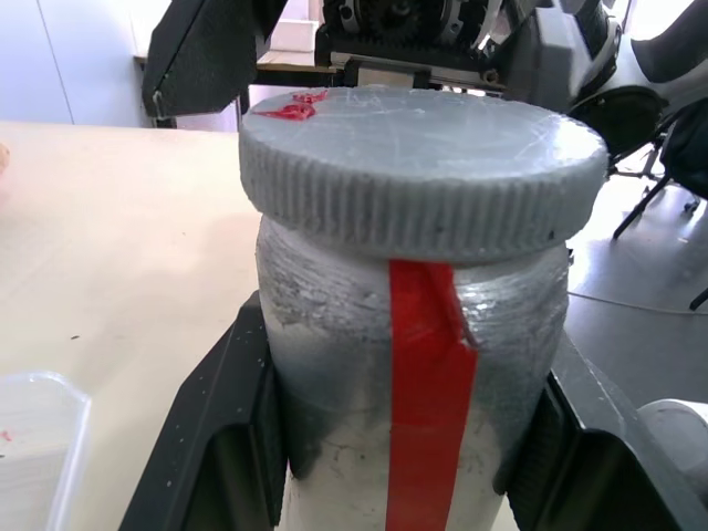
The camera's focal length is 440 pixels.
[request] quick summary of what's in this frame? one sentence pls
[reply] A black gripper is around a lidded cylindrical container with tape on it, next to a light tabletop, with chairs on a grey floor in the background.
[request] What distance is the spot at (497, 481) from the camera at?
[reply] That's 67 mm.
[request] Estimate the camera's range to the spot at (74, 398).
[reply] 235 mm.
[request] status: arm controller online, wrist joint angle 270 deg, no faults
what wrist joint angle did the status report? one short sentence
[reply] The reported wrist joint angle is 270 degrees.
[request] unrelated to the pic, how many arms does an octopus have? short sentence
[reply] An octopus has eight arms.
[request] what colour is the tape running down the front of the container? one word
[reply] Red
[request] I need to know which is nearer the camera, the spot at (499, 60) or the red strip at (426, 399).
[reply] The red strip at (426, 399) is closer.
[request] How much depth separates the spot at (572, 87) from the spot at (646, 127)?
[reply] The gap is 176 mm.
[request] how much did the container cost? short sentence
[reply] I can't tell what it cost from a photo.
